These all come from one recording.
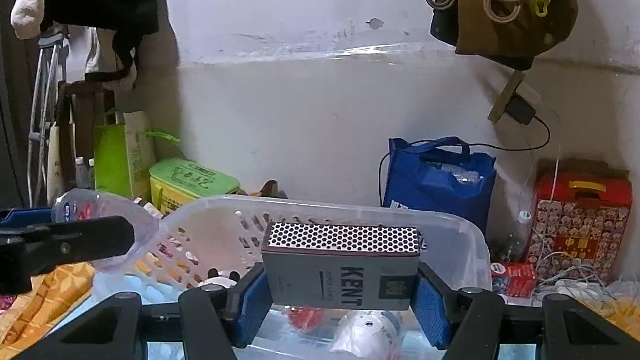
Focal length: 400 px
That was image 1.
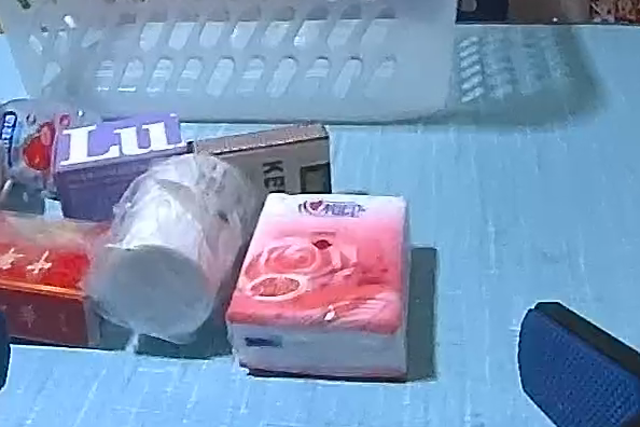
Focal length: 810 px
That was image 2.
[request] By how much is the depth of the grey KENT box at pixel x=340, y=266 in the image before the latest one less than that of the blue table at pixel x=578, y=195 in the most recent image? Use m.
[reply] 0.204 metres
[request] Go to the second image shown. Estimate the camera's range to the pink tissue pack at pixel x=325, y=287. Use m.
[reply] approx. 0.246 metres
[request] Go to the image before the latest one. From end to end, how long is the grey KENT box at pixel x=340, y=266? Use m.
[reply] approx. 0.051 metres
